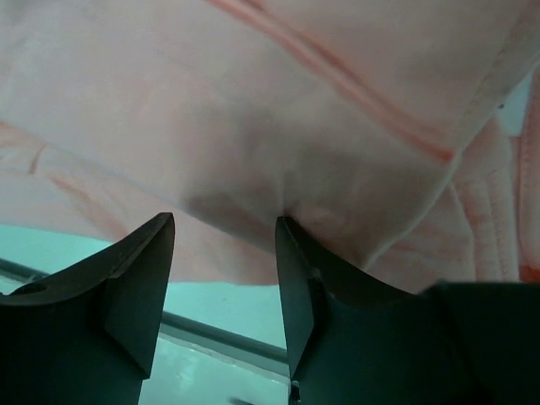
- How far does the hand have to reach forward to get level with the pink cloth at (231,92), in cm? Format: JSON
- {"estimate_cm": 3.0}
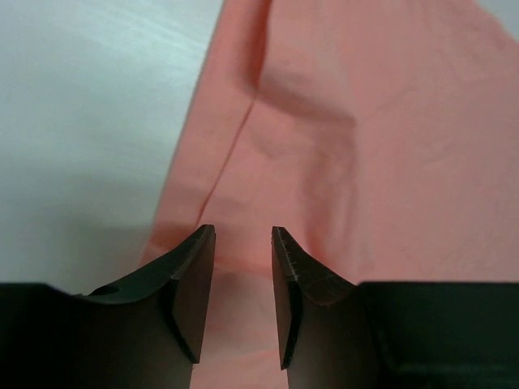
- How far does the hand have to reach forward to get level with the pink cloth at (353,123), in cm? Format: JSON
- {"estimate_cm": 8.8}
